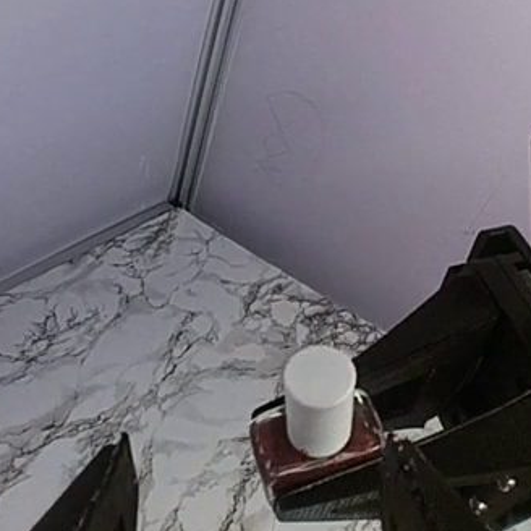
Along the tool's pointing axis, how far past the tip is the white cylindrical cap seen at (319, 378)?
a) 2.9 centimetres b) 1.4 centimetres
a
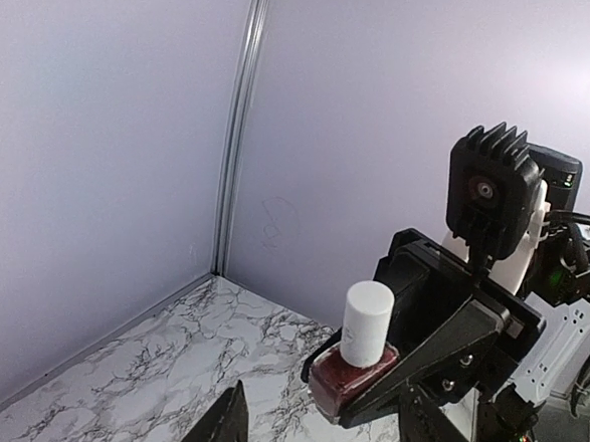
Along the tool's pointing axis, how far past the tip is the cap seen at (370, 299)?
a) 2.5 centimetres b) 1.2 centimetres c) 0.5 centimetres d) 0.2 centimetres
a
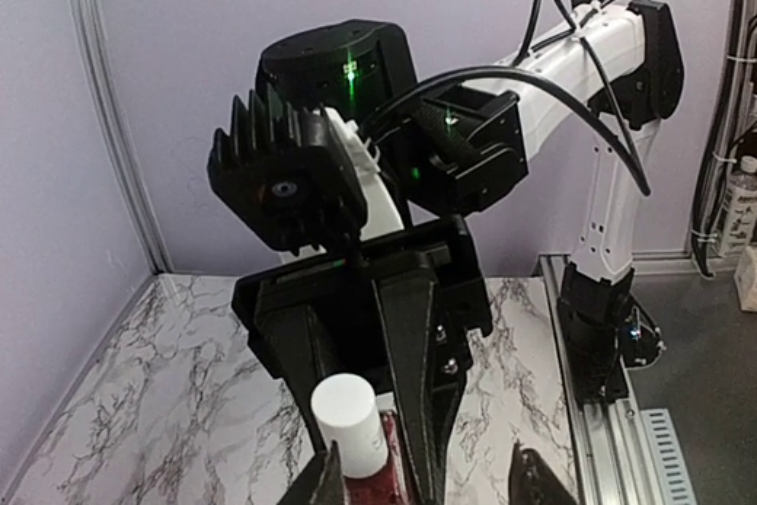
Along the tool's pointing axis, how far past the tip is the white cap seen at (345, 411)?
1.8 centimetres
